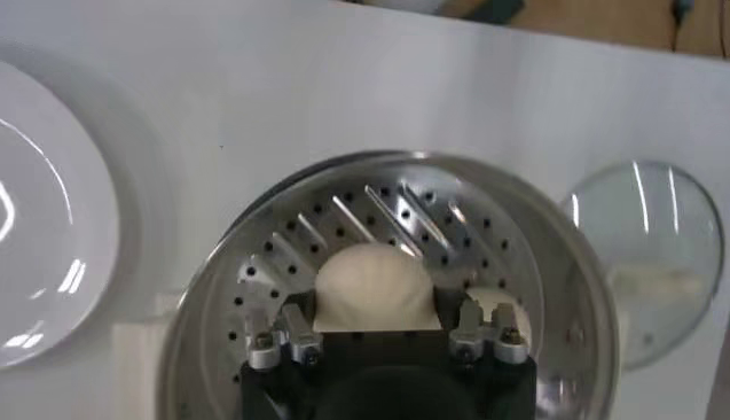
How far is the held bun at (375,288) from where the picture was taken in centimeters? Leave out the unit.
22.6
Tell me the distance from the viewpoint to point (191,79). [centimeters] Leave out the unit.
38.6
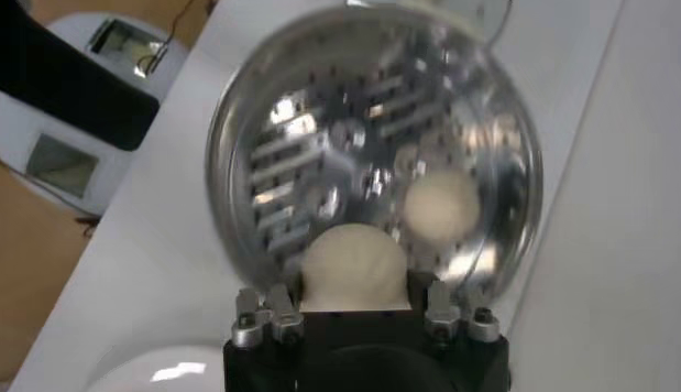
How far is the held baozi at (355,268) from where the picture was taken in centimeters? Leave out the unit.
22.6
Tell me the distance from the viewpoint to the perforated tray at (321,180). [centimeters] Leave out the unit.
37.9
